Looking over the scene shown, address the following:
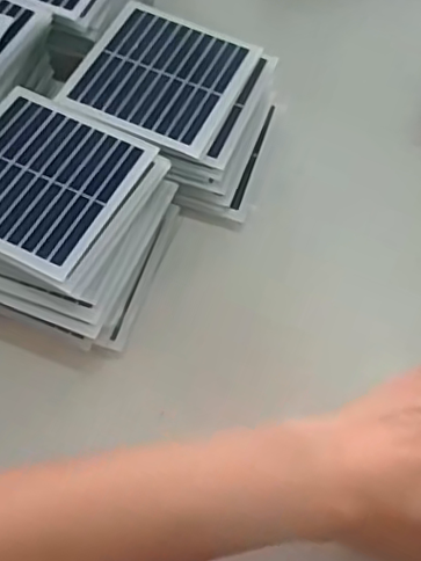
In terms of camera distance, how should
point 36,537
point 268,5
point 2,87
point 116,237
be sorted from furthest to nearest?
point 268,5, point 2,87, point 116,237, point 36,537

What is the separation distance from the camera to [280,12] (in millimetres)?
464

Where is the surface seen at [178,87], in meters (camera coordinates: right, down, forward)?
(-0.018, -0.112, 0.398)

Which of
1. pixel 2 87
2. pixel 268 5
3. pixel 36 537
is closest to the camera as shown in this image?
pixel 36 537

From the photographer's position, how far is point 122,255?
1.159 feet

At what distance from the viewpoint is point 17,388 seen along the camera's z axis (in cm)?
35.8

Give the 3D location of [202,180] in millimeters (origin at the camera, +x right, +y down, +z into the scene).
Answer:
(-4, -55, 379)

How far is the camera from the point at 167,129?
38.5cm

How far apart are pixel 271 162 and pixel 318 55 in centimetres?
9.4

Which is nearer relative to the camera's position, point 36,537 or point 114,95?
point 36,537

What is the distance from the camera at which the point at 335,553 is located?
1.086 feet

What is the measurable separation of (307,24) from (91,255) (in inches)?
9.23

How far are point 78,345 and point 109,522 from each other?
109mm

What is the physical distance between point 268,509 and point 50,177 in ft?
0.64

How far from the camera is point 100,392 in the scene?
35.2cm

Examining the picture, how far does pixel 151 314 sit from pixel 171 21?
0.596ft

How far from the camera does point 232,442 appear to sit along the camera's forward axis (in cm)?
28.3

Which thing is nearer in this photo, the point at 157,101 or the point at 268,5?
the point at 157,101

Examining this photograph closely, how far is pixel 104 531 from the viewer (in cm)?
26.4

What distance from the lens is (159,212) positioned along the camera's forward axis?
370mm

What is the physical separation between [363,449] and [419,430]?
30 millimetres

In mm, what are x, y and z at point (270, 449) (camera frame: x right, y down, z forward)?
(25, 67, 280)

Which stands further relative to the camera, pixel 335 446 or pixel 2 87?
pixel 2 87
